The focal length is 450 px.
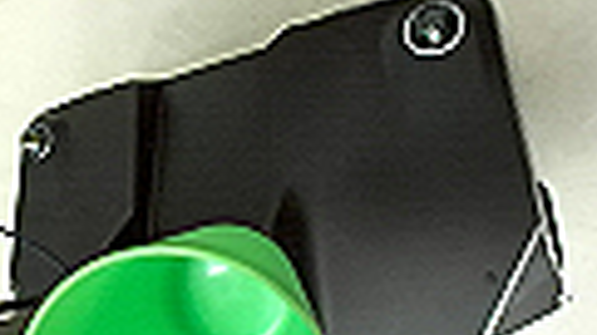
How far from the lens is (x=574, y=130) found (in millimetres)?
639

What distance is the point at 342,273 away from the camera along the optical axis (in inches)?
16.41

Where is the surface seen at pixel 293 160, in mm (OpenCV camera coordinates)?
(-6, -7, 458)

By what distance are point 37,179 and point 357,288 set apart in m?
0.483

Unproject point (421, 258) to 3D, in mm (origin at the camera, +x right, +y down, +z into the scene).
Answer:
(107, 80, 401)

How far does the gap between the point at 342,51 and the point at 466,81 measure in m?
0.122

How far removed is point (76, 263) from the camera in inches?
21.39

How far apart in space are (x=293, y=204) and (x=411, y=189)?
4.43 inches

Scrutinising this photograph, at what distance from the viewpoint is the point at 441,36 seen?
1.416 ft

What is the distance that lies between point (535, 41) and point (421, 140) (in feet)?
1.190

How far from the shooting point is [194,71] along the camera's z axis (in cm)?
60.9

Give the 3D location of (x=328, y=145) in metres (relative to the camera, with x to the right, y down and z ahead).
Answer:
(0.029, -0.022, 0.451)

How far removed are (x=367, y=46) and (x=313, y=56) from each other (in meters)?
0.057

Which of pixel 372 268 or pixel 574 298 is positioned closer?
pixel 372 268

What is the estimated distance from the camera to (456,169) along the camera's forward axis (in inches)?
16.13

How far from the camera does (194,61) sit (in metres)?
0.876

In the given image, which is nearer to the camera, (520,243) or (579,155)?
(520,243)

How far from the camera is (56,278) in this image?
1.818 feet

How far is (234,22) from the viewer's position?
0.857 m

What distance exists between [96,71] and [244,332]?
3.099 ft

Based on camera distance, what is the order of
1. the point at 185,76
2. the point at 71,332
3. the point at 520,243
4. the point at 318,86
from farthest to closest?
the point at 185,76
the point at 318,86
the point at 520,243
the point at 71,332

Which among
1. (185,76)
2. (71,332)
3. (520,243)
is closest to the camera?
(71,332)

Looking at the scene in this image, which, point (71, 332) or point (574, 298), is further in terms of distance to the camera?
point (574, 298)
